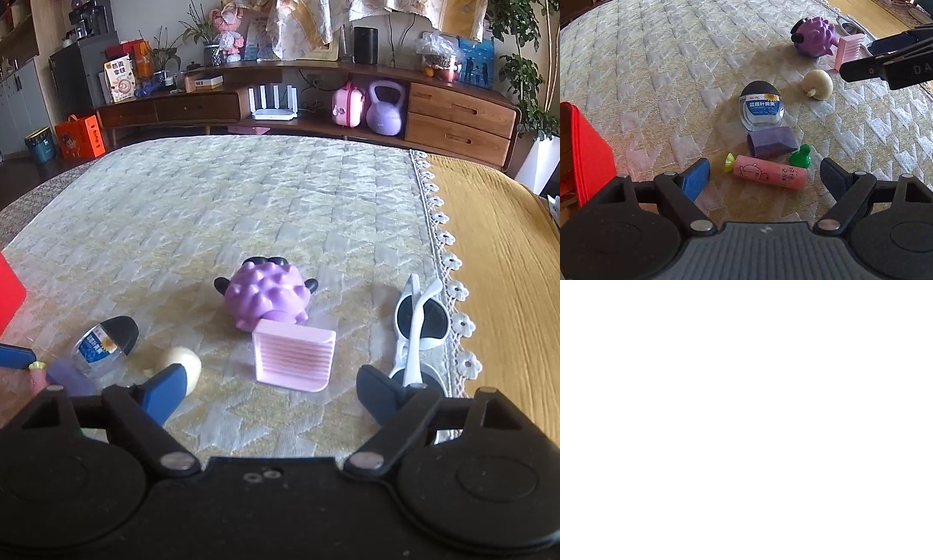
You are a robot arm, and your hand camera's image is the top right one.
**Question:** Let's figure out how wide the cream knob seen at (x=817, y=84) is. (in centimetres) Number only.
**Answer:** 3.1

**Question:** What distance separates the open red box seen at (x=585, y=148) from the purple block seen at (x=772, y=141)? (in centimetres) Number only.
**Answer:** 13.6

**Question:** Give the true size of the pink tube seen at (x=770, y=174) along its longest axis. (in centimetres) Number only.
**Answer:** 5.9

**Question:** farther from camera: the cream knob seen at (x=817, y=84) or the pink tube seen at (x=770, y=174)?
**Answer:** cream knob

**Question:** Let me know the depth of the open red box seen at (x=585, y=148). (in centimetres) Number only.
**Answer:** 10.4

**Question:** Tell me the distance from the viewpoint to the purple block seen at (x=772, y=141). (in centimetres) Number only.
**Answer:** 16.3

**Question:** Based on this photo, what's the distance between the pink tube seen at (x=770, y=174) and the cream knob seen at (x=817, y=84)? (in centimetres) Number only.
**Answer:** 9.9

